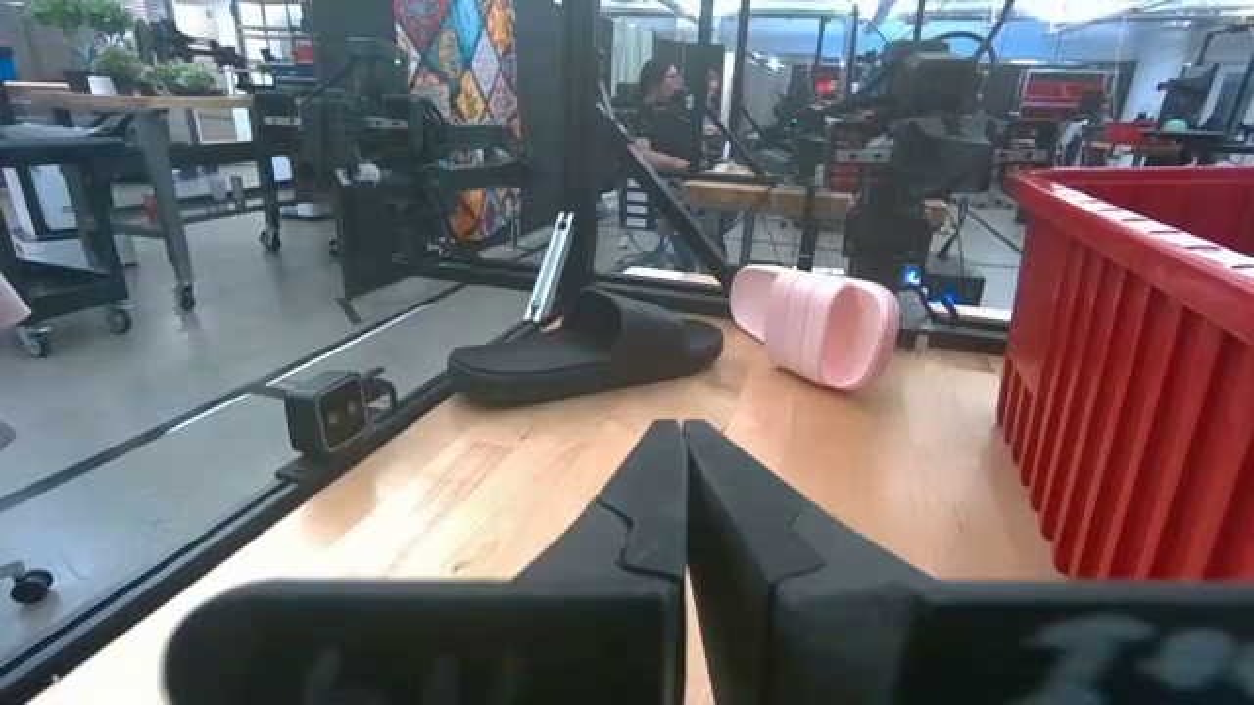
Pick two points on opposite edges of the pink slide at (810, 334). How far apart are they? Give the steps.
Physical span ≈ 9.5 cm
Edges: (804, 377), (820, 274)
Apparent span = √((820 − 804)² + (377 − 274)²) = 104 px
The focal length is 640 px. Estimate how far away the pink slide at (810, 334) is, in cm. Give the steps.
Distance from the camera = focal length × physical span ÷ apparent span = 640 × 9.5 ÷ 104 = 58.5 cm
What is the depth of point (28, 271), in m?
3.004
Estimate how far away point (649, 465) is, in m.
0.085
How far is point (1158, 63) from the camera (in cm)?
434.6
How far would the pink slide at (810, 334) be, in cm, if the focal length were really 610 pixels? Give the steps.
Distance from the camera = focal length × physical span ÷ apparent span = 610 × 9.5 ÷ 104 = 55.7 cm
